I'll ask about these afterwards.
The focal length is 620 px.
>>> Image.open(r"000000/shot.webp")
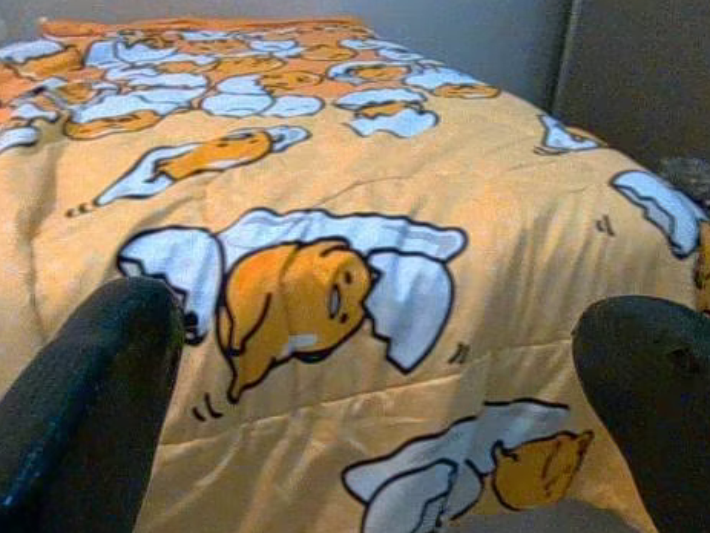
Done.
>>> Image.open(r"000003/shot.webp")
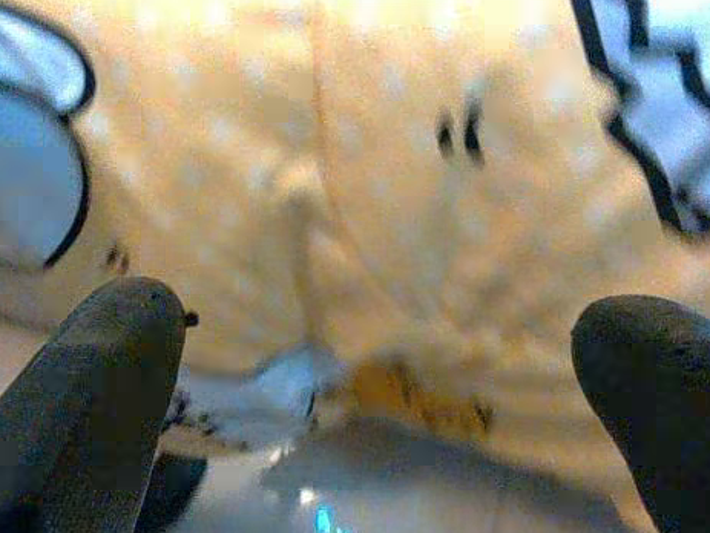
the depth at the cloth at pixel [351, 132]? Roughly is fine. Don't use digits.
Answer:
nine inches
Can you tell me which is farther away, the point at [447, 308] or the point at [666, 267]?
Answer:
the point at [447, 308]
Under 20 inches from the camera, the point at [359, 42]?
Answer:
yes
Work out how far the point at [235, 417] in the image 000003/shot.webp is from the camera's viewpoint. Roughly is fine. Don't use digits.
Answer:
seventeen inches
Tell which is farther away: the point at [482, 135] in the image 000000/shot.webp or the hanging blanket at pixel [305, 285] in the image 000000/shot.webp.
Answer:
the point at [482, 135] in the image 000000/shot.webp
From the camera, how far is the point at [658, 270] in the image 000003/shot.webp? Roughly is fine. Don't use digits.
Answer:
ten inches
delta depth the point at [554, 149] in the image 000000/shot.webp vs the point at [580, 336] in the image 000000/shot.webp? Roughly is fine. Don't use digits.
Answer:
twenty-six inches
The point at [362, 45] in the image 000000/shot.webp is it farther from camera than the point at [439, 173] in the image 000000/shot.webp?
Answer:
yes
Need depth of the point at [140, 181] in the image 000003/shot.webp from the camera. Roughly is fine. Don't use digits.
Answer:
eleven inches
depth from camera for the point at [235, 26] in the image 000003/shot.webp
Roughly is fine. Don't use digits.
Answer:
nine inches
